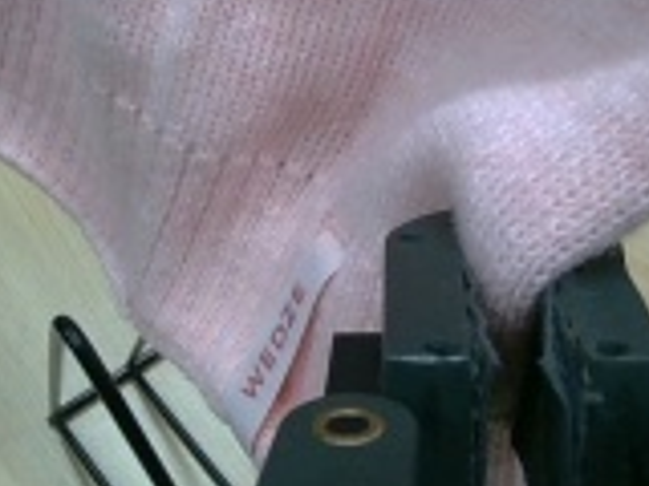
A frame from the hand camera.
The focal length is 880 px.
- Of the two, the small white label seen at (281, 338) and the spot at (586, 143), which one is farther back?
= small white label seen at (281, 338)
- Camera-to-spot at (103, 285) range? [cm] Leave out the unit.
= 37.4
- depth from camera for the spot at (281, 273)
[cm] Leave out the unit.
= 16.8
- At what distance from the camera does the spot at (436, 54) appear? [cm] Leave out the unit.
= 12.8
